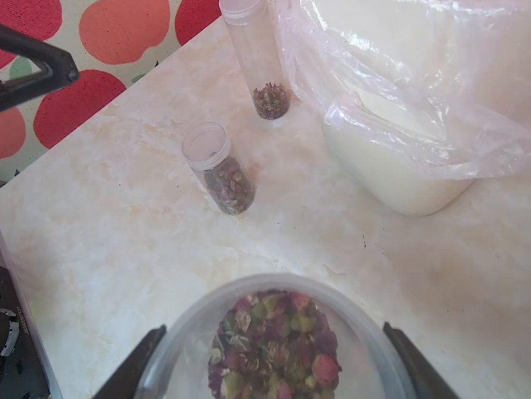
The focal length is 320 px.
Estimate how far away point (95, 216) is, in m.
0.481
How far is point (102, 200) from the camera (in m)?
0.494
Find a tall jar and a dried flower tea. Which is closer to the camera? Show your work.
Tall jar: at (245, 6), depth ≈ 37.0 cm
Dried flower tea: at (271, 98), depth ≈ 48.0 cm
Compare the depths: 37.0 < 48.0
Answer: tall jar
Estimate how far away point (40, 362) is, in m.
0.380
